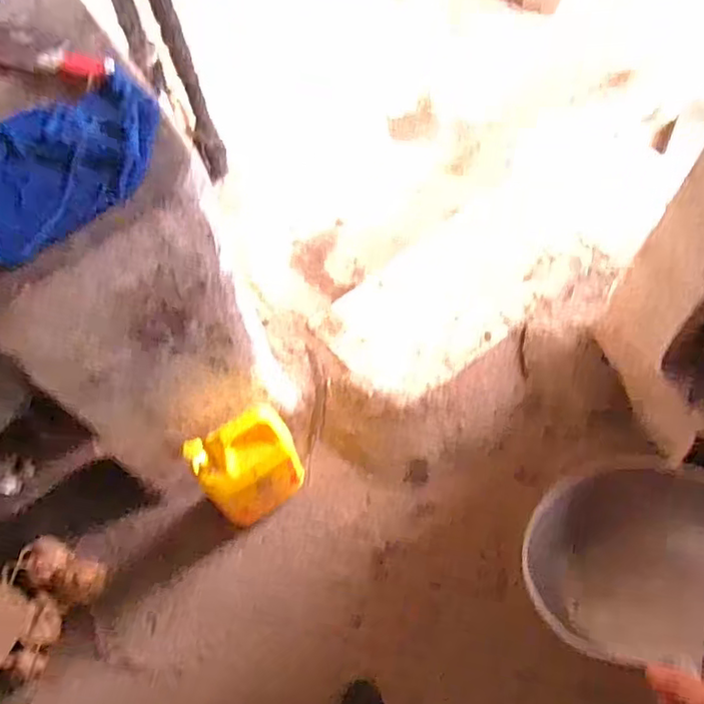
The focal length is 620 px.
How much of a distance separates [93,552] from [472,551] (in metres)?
0.776

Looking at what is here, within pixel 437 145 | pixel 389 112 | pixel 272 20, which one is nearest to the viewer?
pixel 437 145

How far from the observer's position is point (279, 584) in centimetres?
122.4

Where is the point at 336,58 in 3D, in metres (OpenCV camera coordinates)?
(-0.057, -1.059, 2.440)

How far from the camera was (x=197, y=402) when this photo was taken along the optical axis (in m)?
1.129

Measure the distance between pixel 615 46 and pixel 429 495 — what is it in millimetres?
1443

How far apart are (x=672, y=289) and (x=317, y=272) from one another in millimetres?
794

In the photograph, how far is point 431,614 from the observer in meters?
1.188

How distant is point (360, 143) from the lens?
73.31 inches

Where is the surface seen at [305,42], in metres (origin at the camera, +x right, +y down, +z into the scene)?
(-0.179, -1.166, 2.551)

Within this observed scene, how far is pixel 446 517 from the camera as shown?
126.6 centimetres

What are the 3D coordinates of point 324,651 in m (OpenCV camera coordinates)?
(-0.055, 0.609, 1.182)

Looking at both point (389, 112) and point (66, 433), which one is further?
point (389, 112)

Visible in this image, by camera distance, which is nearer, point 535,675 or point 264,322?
point 535,675

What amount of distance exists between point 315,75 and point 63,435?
1713 millimetres

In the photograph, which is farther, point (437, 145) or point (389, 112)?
point (389, 112)

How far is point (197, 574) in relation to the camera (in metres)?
1.239

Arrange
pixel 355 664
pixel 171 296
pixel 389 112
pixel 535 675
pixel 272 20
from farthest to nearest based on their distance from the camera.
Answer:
pixel 272 20 → pixel 389 112 → pixel 355 664 → pixel 535 675 → pixel 171 296

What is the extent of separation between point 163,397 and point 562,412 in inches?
31.76

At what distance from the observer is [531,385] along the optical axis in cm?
133.4

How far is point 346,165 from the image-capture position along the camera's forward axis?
179.6cm

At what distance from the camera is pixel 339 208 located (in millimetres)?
1688

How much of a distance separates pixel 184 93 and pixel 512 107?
3.252 feet
